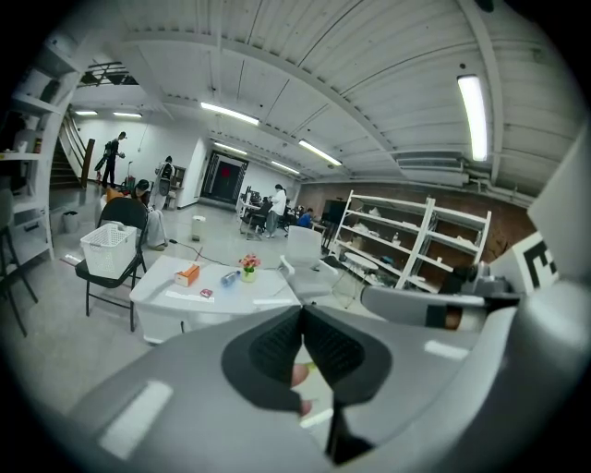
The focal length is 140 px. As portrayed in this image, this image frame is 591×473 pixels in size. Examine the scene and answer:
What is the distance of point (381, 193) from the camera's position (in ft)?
10.97

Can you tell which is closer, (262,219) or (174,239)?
(174,239)

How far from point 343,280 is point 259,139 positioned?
15.322 ft

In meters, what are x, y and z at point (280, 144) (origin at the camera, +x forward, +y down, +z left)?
(3.921, -2.890, 0.613)

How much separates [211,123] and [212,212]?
2.96 metres

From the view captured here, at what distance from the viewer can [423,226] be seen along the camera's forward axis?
6.022 feet

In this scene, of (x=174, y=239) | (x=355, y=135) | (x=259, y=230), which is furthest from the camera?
(x=259, y=230)

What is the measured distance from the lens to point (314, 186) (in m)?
6.04

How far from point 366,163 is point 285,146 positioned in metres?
2.50

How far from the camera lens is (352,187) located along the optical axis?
4301 mm

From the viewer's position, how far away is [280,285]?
104.1 cm

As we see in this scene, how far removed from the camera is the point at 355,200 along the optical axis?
3.90 m

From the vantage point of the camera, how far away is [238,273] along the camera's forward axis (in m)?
0.96

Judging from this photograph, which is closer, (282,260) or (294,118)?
(282,260)

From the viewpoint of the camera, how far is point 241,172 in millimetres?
5141

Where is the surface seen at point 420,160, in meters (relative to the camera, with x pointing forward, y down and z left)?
(1.898, -1.403, -2.241)

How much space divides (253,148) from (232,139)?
837 millimetres

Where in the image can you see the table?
[157,294]
